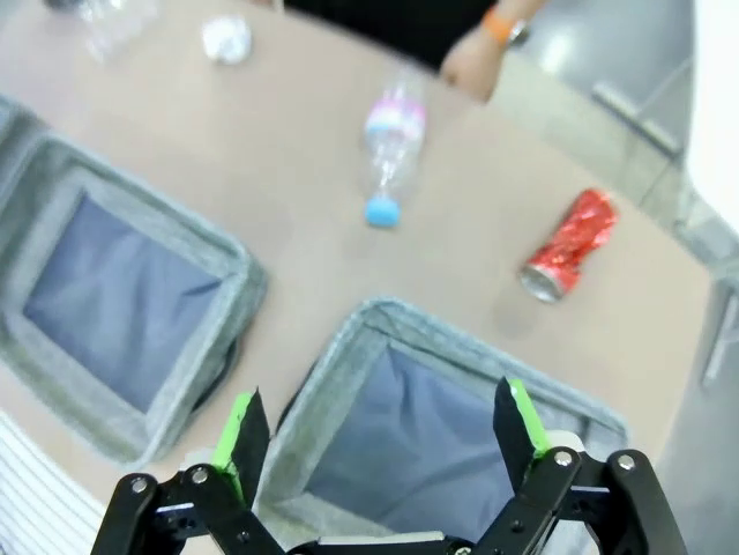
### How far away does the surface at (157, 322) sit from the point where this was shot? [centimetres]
37.6 cm

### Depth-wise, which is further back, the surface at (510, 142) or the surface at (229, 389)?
the surface at (510, 142)

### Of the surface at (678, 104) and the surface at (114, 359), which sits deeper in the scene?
the surface at (678, 104)

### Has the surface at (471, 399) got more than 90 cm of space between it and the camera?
no

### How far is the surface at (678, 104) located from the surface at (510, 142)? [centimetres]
157.5 cm

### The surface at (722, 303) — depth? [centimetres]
138.8 cm

